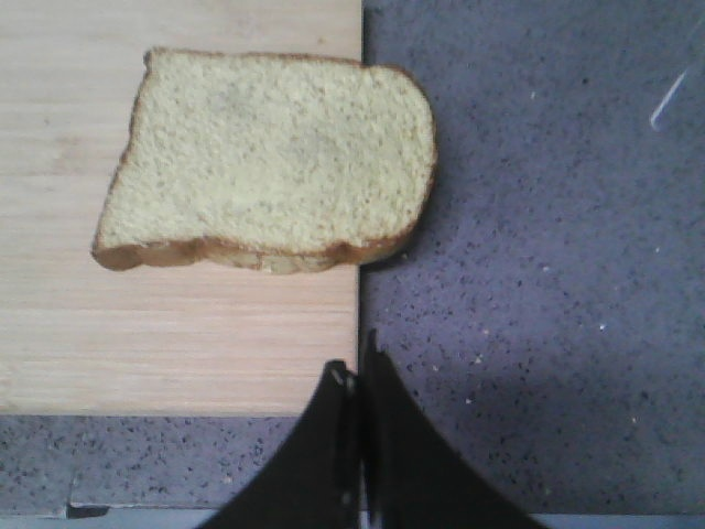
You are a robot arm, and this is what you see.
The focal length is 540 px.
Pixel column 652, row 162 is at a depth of 27.7 cm.
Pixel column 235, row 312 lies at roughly 23.0 cm from the camera.
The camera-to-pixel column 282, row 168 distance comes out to 24.0 cm.
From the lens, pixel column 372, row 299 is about 24.9 cm away.
